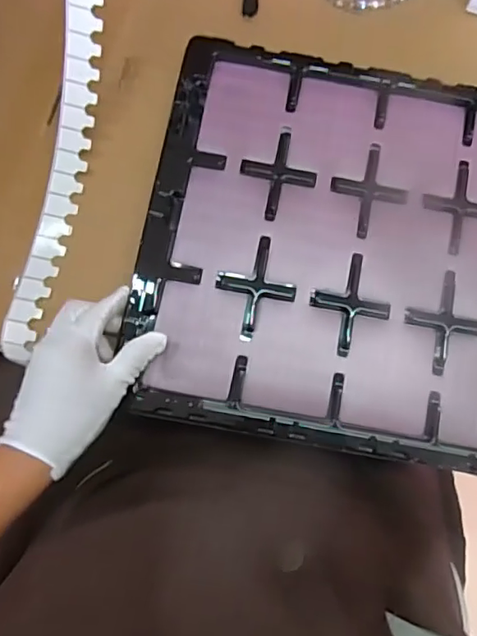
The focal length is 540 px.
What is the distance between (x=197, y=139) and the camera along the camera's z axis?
47.9 centimetres

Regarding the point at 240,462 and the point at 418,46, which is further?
the point at 418,46

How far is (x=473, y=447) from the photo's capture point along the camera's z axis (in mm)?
430

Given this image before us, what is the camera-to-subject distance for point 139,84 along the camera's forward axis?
513mm

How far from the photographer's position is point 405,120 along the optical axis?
47.0cm

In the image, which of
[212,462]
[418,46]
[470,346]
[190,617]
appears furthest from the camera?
[418,46]

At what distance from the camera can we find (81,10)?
16.84 inches

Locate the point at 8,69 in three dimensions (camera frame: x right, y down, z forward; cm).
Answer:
(-21.7, -23.7, 51.7)

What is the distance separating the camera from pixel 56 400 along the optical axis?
1.303 feet

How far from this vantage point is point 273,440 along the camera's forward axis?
0.437 m

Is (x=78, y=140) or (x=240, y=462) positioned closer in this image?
(x=240, y=462)

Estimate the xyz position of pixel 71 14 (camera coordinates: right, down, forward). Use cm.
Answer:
(-13.4, -24.5, 43.2)

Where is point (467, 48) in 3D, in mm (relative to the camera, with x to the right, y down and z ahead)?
(226, -267, 502)

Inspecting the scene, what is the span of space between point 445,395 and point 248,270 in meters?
0.196

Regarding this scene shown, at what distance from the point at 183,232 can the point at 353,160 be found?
16.4cm

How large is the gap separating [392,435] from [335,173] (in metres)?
0.229

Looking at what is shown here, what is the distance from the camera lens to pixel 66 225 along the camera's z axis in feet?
1.636

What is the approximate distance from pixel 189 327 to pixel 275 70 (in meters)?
0.247

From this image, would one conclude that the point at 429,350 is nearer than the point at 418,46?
Yes

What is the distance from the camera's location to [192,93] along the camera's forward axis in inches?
18.98

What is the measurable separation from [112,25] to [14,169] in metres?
0.168

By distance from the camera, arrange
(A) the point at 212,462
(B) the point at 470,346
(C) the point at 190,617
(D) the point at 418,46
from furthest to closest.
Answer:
(D) the point at 418,46, (B) the point at 470,346, (A) the point at 212,462, (C) the point at 190,617

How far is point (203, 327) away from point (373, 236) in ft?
0.546
